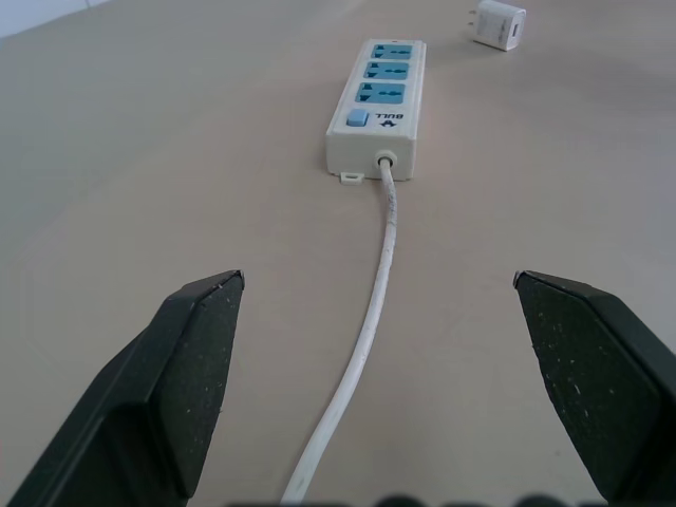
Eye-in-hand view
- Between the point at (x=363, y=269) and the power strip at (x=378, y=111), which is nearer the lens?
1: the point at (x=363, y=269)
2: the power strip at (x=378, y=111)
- 1
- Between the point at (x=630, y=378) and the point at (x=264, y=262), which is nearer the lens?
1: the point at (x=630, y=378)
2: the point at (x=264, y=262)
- 1
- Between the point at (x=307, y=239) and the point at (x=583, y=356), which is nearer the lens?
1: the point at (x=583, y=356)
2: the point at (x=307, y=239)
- 1
